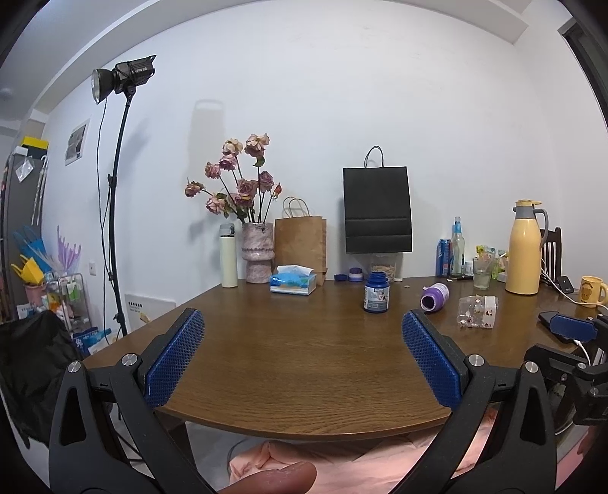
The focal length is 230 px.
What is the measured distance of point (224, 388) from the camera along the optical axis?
25.8 cm

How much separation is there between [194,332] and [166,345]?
0.074ft

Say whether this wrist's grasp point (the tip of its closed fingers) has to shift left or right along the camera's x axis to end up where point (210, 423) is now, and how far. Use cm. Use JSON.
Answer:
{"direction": "left", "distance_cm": 10.4}

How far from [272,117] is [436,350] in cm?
110.6

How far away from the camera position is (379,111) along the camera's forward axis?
3.028 ft

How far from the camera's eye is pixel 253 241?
881 millimetres

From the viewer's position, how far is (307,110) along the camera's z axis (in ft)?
3.130

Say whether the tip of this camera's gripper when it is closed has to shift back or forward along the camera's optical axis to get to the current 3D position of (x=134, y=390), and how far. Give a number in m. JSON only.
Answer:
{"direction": "back", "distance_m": 0.083}

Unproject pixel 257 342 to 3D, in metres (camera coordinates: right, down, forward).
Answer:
(-0.085, 0.190, 0.408)

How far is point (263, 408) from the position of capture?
226 mm

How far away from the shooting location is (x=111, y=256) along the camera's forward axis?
2.349 feet

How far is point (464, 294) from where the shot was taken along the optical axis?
24.48 inches

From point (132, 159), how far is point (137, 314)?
92.5 cm

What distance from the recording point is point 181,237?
104.3 cm

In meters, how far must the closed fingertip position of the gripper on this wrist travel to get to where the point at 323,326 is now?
0.391

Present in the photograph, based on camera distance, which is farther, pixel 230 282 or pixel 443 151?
pixel 443 151

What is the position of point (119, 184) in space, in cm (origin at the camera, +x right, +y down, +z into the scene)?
(-111.1, -34.8, 107.3)

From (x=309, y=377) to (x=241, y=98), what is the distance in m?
1.178

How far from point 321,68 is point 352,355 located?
1202mm

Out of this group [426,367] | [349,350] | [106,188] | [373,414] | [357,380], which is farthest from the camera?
[106,188]

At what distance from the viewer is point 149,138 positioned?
103.9 cm

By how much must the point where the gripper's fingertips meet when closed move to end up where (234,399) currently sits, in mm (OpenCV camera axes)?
(-87, 164, 109)

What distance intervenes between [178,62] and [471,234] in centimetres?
195.2

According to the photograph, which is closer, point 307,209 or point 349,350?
point 349,350

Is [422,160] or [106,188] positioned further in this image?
[106,188]

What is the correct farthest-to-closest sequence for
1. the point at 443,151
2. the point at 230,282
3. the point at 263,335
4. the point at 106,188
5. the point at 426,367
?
the point at 106,188 > the point at 443,151 > the point at 230,282 > the point at 263,335 > the point at 426,367

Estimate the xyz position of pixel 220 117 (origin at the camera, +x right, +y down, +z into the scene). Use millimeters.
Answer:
(-405, -617, 994)
